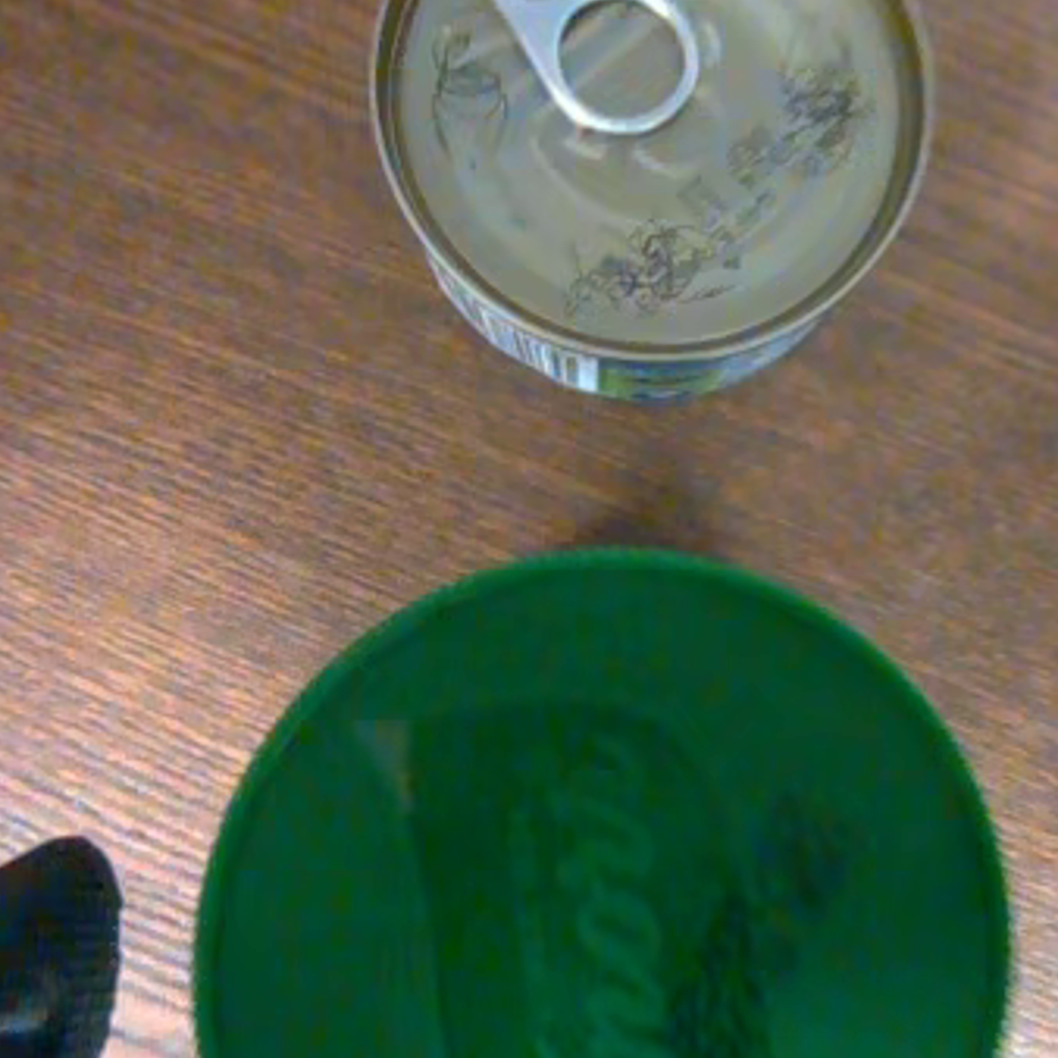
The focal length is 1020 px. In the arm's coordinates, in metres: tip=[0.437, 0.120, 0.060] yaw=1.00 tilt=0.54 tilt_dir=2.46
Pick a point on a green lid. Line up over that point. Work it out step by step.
Green lid: pixel (602, 862)
Where the gripper would land: (668, 893)
Offset right in the picture ≈ -0.006 m
Offset up in the picture ≈ 0.006 m
Picture right, in the arm's axes = (cos(yaw), sin(yaw)) = (cos(1.00), sin(1.00)) = (0.540, 0.841)
Picture up, in the arm's axes = (-sin(yaw), cos(yaw)) = (-0.841, 0.540)
Move = offset right · picture right + offset up · picture up = -0.006 · (0.540, 0.841) + 0.006 · (-0.841, 0.540) = (-0.008, -0.002) m
Target = tip + move = (0.437, 0.120) + (-0.008, -0.002) = (0.429, 0.118) m
Distance to move = √((-0.008)² + (-0.002)²) = 0.008 m
Already lined up (within 0.02 m)? 0.008 < 0.02, so yes
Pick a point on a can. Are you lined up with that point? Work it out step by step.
Can: pixel (658, 123)
Where the gripper would land: (668, 893)
Offset right in the picture ≈ 0.000 m
Offset up in the picture ≈ 0.093 m
Picture right, in the arm's axes = (cos(yaw), sin(yaw)) = (cos(1.00), sin(1.00)) = (0.540, 0.841)
Picture up, in the arm's axes = (-sin(yaw), cos(yaw)) = (-0.841, 0.540)
Move = offset right · picture right + offset up · picture up = 0.000 · (0.540, 0.841) + 0.093 · (-0.841, 0.540) = (-0.078, 0.050) m
Target = tip + move = (0.437, 0.120) + (-0.078, 0.050) = (0.359, 0.170) m
Distance to move = √((-0.078)² + 0.050²) = 0.093 m
Lined up (within 0.02 m)? 0.093 ≥ 0.02, so no
